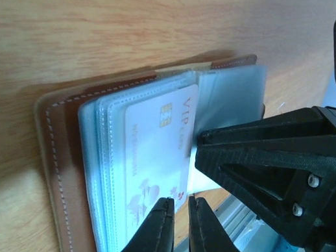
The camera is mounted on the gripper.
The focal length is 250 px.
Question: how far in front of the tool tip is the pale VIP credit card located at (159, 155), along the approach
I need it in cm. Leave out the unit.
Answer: 4.1

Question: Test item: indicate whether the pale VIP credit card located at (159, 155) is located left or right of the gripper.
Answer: left

